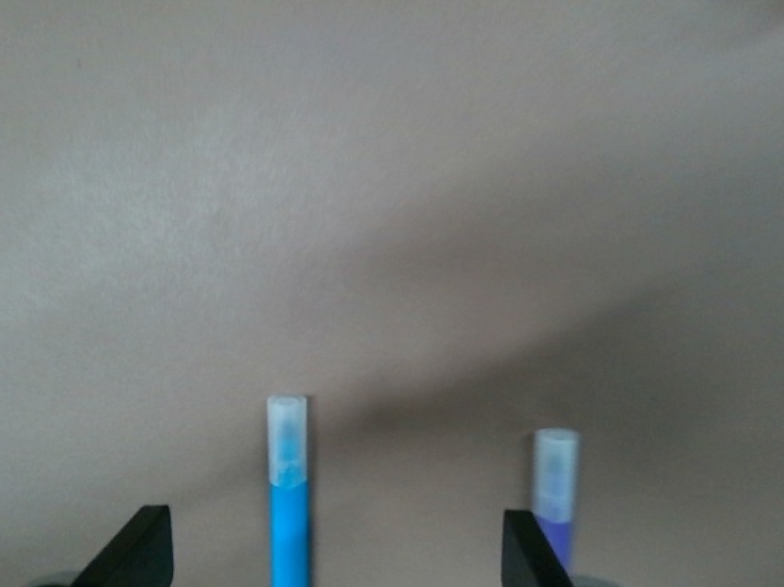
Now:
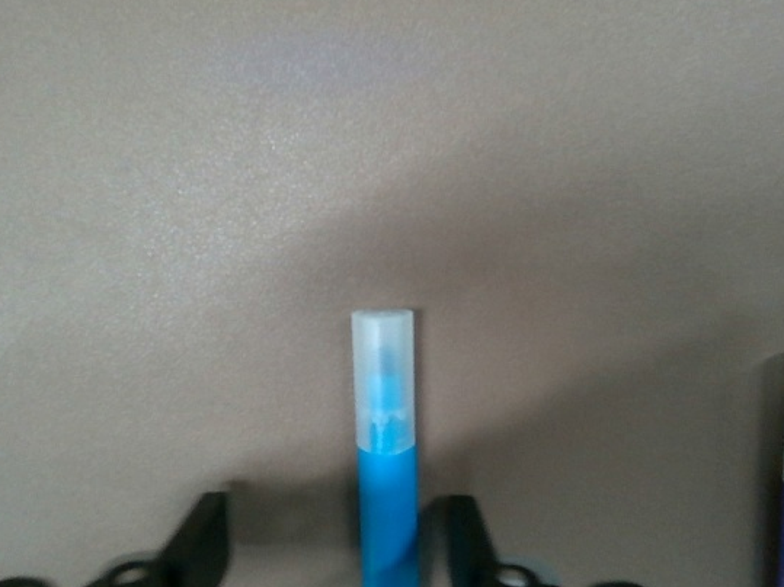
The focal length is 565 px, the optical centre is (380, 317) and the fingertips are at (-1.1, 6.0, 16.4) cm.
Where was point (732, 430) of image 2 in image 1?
[504, 479]
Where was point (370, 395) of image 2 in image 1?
[276, 450]
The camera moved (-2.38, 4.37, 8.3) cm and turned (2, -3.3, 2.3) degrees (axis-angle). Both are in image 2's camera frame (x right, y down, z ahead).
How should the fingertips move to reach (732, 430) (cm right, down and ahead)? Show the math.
Same point in image 1: (504, 479)
Lens distortion: small
Corrected for the turn = (504, 479) rotated by (-2, 3.3, -2.3) degrees = (547, 497)
Disparity in x = 547 - 732 = -185 px
Pixels from centre = 547 - 380 = 167 px
Depth = (focal length × move right - pixels from centre × move ahead) / disparity = (565 × (-2.38) - 167 × 8.3) / (-185) = (-1344.7 - 1386.1) / (-185) = -2730.8 / (-185) = 14.8 cm
Right of the camera = (x - centre x) × depth / focal length = (732 - 380) × 14.8 / 565 = 9.2 cm
Down from the camera = (y - centre y) × depth / focal length = (430 - 317) × 14.8 / 565 = 3.0 cm
Offset = (right, down, depth) - fingertips = (9.2, 3.0, 14.8) - (-1.1, 6.0, 16.4) = (10.3, -3.0, -1.6) cm
Would closing now pinch that exact spot? no
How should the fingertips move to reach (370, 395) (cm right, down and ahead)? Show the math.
Same point in image 1: (276, 450)
Lens distortion: small
Corrected for the turn = (276, 450) rotated by (-2, 3.3, -2.3) degrees = (314, 473)
Disparity in y = 473 - 395 = 78 px
Pixels from centre = 473 - 317 = 156 px
Depth = (focal length × move down - pixels from centre × move ahead) / disparity = (565 × 4.37 - 156 × 8.3) / 78 = (2469.05 - 1294.8) / 78 = 1174.25 / 78 = 15.1 cm
Right of the camera = (x - centre x) × depth / focal length = (370 - 380) × 15.1 / 565 = -0.3 cm
Down from the camera = (y - centre y) × depth / focal length = (395 - 317) × 15.1 / 565 = 2.1 cm
Offset = (right, down, depth) - fingertips = (-0.3, 2.1, 15.1) - (-1.1, 6.0, 16.4) = (0.8, -3.9, -1.3) cm
Would closing now pinch that exact spot? no
